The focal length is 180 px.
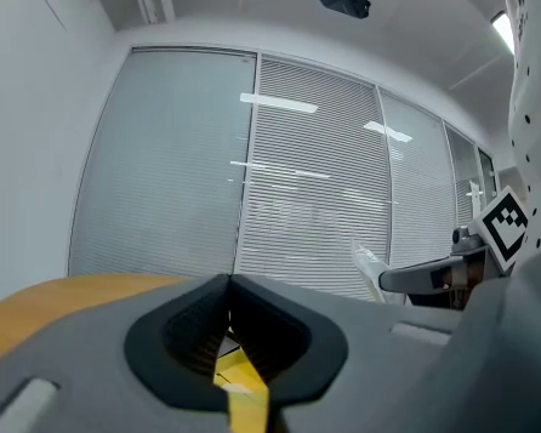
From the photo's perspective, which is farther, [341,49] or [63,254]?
[341,49]

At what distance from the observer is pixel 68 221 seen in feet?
2.241

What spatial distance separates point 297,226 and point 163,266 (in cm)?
77.6

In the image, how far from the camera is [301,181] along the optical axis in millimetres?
1065

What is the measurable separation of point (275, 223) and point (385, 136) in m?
1.075

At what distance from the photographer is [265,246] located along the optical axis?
1010mm

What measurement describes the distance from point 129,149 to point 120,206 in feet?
1.124

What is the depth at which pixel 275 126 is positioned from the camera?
40.52 inches

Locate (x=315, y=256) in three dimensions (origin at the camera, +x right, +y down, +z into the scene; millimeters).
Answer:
(266, 233, 1088)

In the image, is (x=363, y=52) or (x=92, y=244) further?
(x=363, y=52)

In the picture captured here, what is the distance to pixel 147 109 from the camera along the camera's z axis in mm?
821

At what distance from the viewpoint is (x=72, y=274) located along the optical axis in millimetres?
704

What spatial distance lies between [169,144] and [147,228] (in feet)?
1.618

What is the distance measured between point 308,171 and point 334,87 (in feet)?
2.328

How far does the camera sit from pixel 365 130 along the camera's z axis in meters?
1.204

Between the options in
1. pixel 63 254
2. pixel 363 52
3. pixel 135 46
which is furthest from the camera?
pixel 363 52

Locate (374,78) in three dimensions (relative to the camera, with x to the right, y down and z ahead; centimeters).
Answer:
(95.5, -112.4, 126.3)

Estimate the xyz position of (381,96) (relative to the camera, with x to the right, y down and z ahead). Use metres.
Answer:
(0.972, -0.939, 1.270)

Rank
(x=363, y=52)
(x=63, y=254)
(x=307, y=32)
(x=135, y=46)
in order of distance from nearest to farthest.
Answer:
(x=63, y=254) → (x=135, y=46) → (x=307, y=32) → (x=363, y=52)

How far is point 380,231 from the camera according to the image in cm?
121.4

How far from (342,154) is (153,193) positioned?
117.7cm

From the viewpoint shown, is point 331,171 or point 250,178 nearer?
point 250,178

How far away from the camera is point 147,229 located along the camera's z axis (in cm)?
84.7
